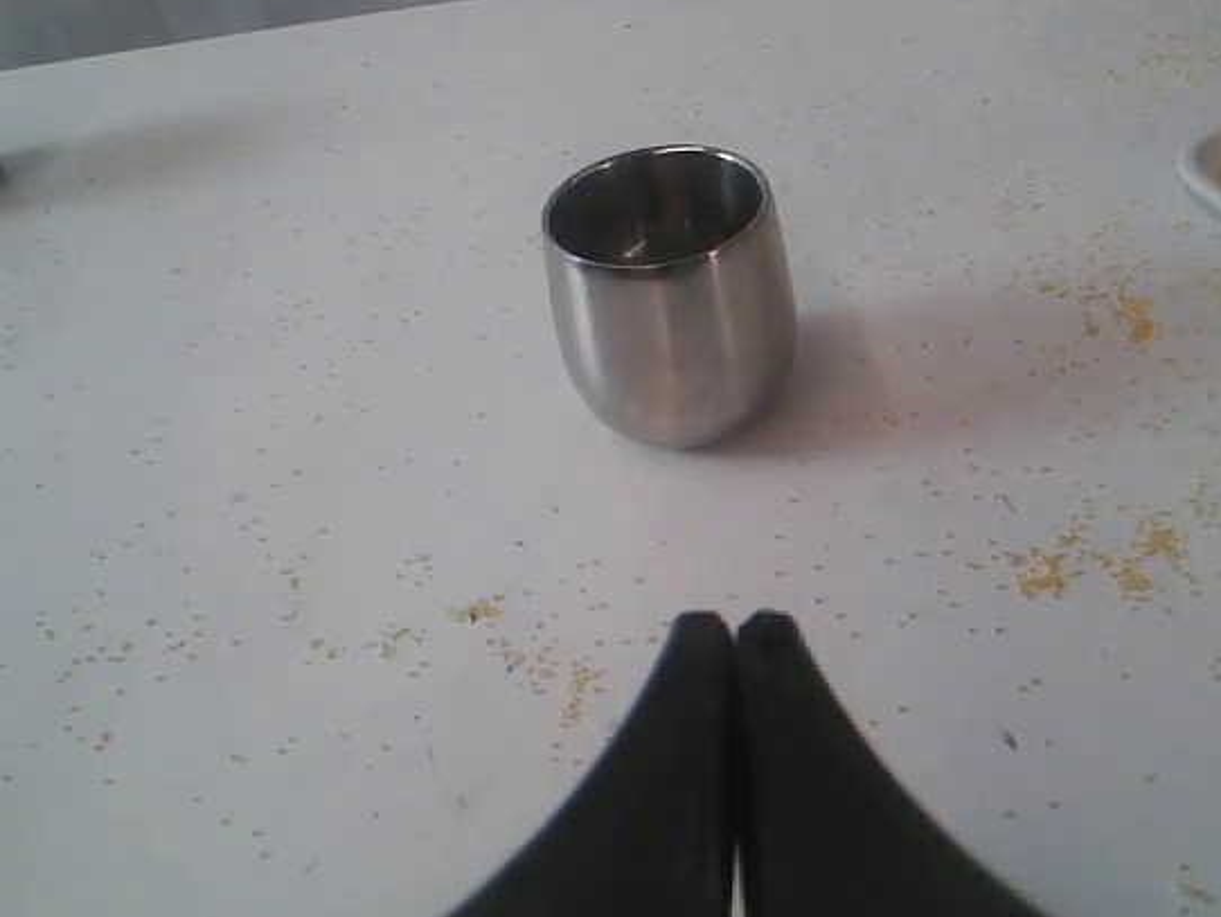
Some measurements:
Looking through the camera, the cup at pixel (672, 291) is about 30.5 cm away.
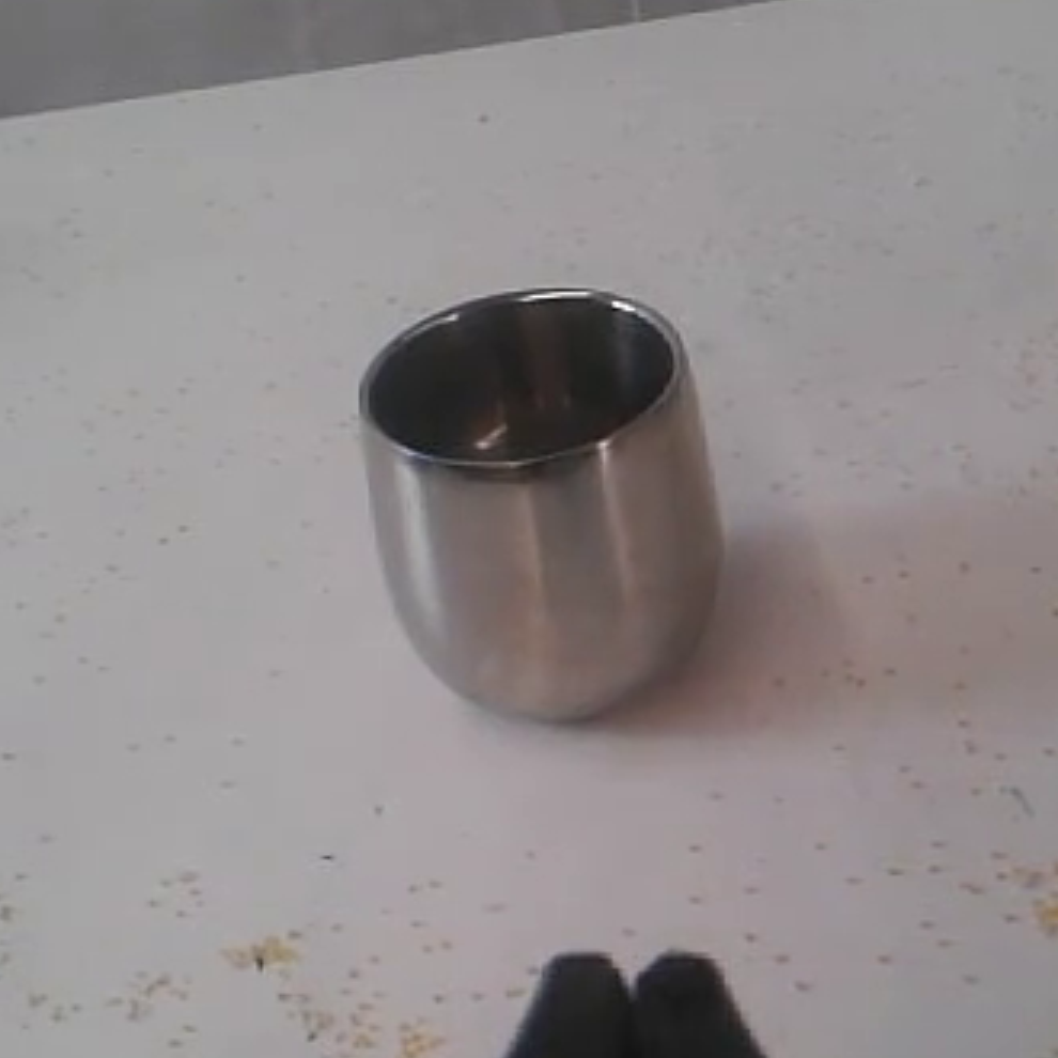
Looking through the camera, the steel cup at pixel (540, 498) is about 30.4 cm away.
